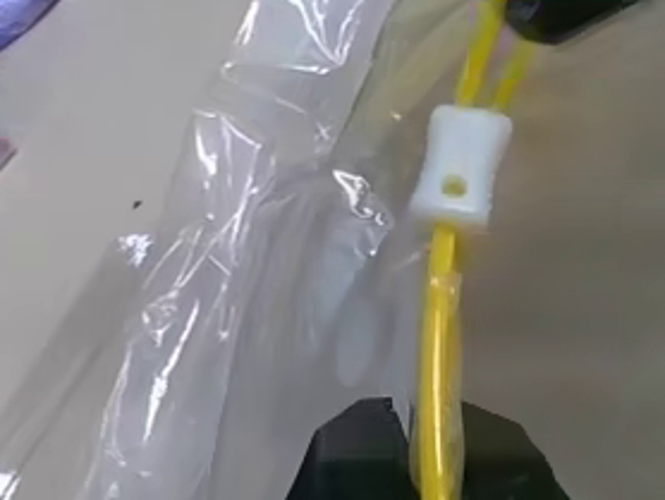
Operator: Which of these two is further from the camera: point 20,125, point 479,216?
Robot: Point 20,125
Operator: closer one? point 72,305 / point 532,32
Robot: Point 532,32
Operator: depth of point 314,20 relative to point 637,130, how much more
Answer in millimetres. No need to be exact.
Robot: 70 mm
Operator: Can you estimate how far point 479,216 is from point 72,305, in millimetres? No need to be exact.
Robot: 228 mm
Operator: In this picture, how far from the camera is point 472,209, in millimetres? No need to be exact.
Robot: 84 mm
